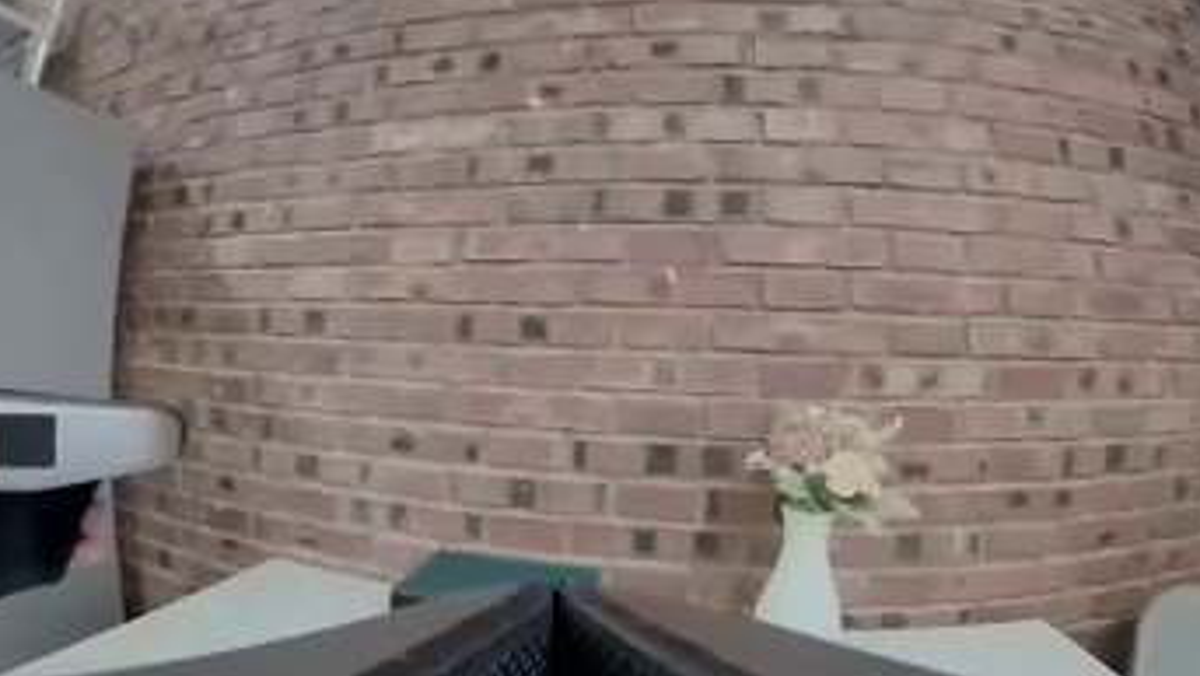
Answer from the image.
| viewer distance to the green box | 686 mm |
